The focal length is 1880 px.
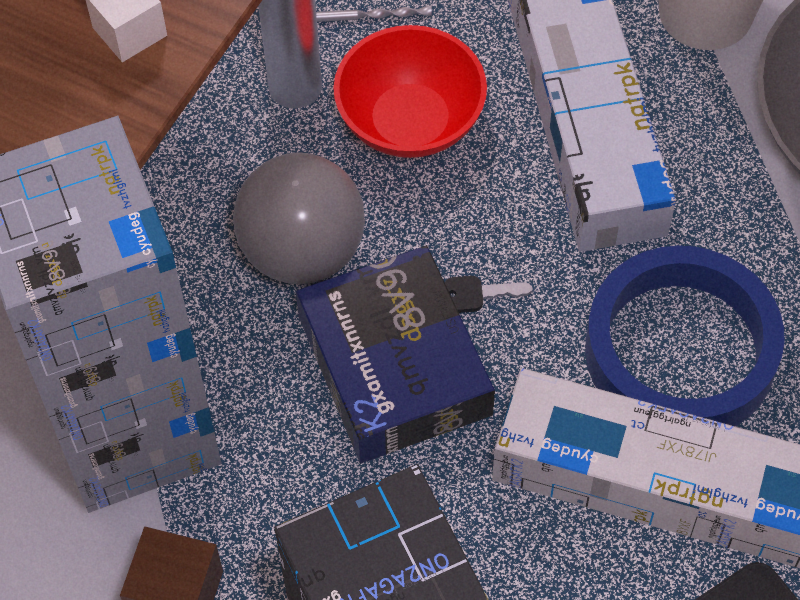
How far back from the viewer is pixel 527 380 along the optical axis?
0.900m

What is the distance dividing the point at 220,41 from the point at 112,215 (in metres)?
0.147

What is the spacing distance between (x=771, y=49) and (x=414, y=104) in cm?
19.2

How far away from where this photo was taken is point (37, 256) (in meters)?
0.740

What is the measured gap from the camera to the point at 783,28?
99.7 cm

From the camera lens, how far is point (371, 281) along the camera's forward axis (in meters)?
0.938

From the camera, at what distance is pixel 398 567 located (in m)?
0.772

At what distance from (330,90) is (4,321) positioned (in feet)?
0.716

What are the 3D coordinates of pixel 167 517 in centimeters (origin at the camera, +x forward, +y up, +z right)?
(91.0, -10.6, -11.3)

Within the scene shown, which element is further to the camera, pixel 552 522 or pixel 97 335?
pixel 552 522

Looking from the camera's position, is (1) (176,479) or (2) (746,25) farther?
(2) (746,25)

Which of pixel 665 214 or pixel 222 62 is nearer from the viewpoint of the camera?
pixel 665 214

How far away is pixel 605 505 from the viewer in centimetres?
90.0

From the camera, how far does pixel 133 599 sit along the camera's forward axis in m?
0.854

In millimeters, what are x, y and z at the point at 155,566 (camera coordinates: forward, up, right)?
(861, -122, -112)

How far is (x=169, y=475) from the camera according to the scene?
0.910 m

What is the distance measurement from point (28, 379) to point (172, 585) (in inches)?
6.06
